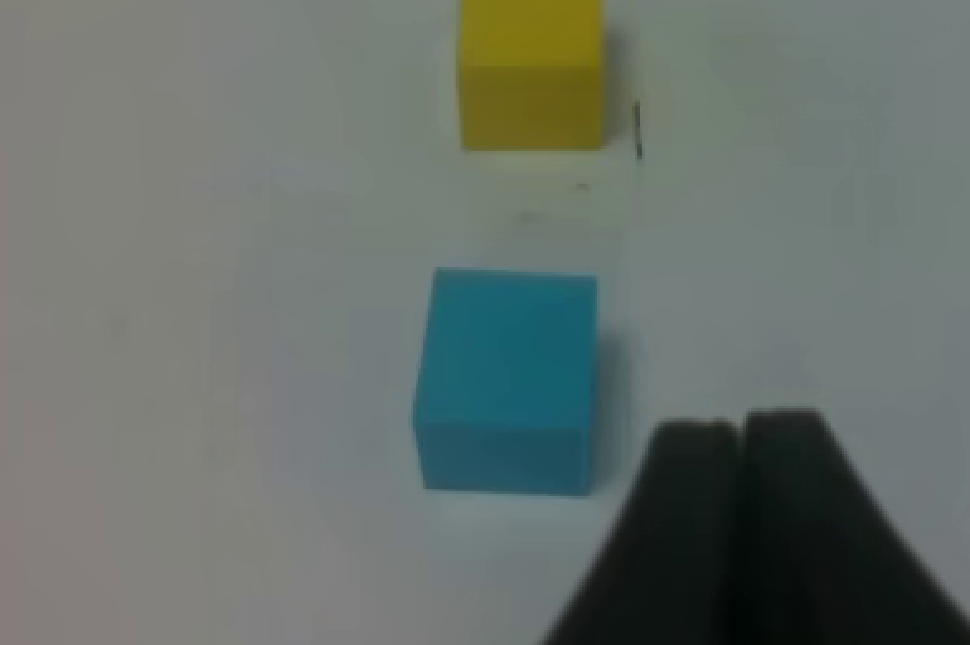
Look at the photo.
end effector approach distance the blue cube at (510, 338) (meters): 0.212
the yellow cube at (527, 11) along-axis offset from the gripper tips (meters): 0.299
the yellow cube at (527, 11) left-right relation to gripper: left
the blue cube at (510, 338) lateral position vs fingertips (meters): left: 0.040
